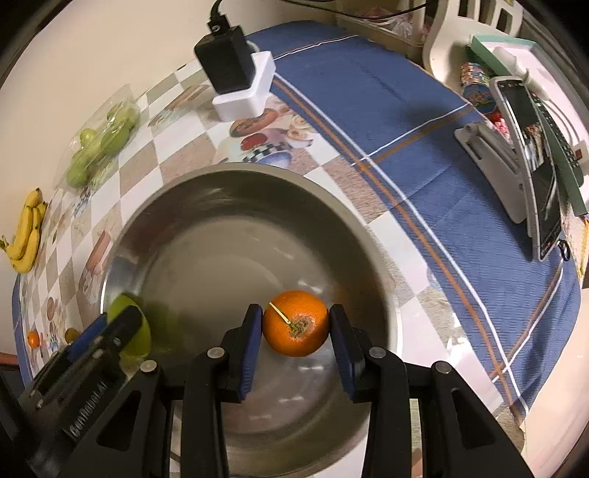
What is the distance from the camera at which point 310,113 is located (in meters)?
0.19

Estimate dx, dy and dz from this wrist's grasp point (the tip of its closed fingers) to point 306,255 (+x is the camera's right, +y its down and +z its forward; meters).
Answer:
(0.008, -0.035, 0.027)

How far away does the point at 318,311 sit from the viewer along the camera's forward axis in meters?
0.11

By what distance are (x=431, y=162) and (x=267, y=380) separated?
221 mm

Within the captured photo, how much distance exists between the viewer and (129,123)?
0.735 feet

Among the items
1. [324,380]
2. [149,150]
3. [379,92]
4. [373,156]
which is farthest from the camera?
[149,150]

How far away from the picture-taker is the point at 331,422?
0.12 m

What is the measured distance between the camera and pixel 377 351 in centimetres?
7.9

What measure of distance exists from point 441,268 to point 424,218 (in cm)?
4.0

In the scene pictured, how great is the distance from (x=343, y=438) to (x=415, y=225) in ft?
0.50

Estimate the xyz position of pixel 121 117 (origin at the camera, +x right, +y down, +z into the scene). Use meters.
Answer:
(-0.240, -0.189, 0.203)

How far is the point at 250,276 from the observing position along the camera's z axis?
0.531 feet

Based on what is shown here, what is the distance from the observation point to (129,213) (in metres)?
0.20

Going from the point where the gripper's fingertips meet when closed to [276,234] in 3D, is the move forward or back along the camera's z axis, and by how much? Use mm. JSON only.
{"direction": "forward", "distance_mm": 35}

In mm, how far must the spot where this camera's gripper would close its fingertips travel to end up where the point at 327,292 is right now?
29

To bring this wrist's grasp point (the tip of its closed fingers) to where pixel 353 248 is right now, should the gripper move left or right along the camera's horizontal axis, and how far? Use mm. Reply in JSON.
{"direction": "right", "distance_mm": 33}

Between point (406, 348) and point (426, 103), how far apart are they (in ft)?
0.81

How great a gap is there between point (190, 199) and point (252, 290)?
0.09 m

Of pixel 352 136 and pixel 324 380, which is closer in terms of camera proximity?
pixel 324 380

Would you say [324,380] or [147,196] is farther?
[147,196]

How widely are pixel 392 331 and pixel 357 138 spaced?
0.16m

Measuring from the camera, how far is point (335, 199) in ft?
0.44

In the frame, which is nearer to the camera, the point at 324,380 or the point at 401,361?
the point at 401,361

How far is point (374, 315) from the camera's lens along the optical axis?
0.12 m

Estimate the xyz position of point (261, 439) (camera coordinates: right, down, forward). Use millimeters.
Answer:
(-24, 139, 124)

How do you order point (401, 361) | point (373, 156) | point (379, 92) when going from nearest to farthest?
point (401, 361)
point (373, 156)
point (379, 92)

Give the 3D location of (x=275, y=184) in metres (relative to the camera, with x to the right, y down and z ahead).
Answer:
(-0.012, -0.047, 0.150)
